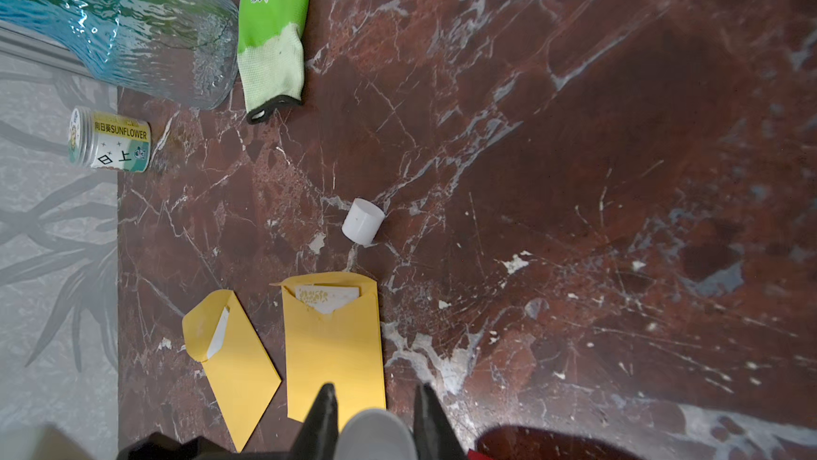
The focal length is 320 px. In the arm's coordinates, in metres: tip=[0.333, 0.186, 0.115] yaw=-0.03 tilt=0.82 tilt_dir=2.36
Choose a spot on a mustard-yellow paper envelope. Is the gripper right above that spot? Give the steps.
Mustard-yellow paper envelope: at (240, 373)
Spot straight below the gripper: (375, 396)
Error right in the image ≈ -0.256 m
Error up in the image ≈ -0.091 m (measured parallel to the ground, though from here the point appears above the landing spot)
Image right, in the arm's axes = (cos(yaw), sin(yaw)) = (cos(-0.03), sin(-0.03)) = (1.000, -0.030)
Image up, in the arm's axes = (-sin(yaw), cos(yaw)) = (0.030, 1.000)
Move = error right · image right + error up · image up = -0.256 · (1.000, -0.030) + (-0.091) · (0.030, 1.000) = (-0.259, -0.083) m
New position = tip + move = (0.333, 0.186) + (-0.259, -0.083) = (0.074, 0.103) m
Length of the move = √((-0.259)² + (-0.083)²) = 0.272 m
Lined up (within 0.02 m)? 0.272 ≥ 0.02, so no
